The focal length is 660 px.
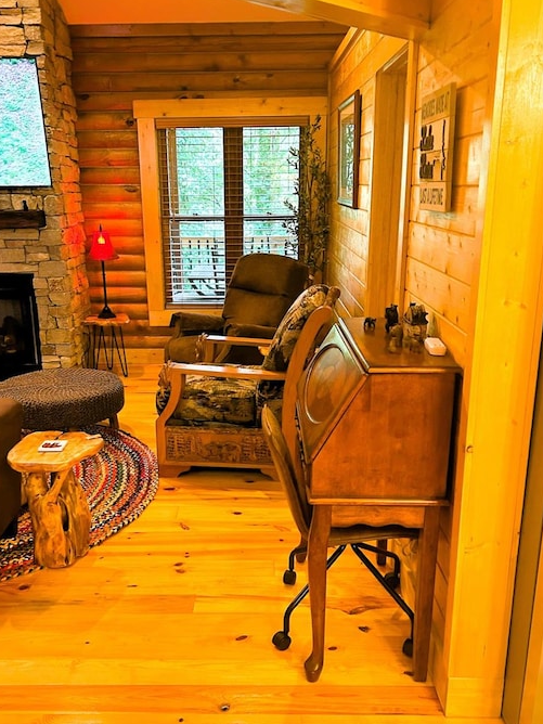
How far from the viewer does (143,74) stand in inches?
221

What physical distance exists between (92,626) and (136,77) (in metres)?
4.67

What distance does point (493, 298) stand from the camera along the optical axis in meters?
1.75

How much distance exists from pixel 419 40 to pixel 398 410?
1.32 meters

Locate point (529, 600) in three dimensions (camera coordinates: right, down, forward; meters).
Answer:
(0.72, 0.67, 1.84)

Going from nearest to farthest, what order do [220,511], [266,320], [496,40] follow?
[496,40] < [220,511] < [266,320]

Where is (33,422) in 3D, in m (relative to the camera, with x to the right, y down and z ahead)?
(-1.34, 0.34, 3.66)

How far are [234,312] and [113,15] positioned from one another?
8.30 ft

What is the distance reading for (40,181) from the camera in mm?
5015

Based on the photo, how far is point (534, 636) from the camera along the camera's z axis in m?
1.78

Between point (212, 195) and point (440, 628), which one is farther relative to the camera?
point (212, 195)

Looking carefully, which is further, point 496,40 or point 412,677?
point 412,677

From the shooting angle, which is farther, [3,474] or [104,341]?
[104,341]

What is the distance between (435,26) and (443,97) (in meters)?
0.31

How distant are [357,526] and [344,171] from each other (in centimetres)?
310

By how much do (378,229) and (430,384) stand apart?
6.04 feet

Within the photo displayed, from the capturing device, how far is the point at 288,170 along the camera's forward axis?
580cm

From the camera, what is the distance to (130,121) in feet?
18.6

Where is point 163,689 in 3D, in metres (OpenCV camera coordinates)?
(-0.35, 1.06, 2.07)

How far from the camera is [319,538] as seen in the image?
204 centimetres

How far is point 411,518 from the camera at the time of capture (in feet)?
6.61

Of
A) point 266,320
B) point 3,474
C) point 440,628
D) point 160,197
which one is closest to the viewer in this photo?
point 440,628

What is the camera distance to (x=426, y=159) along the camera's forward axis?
2.21 metres
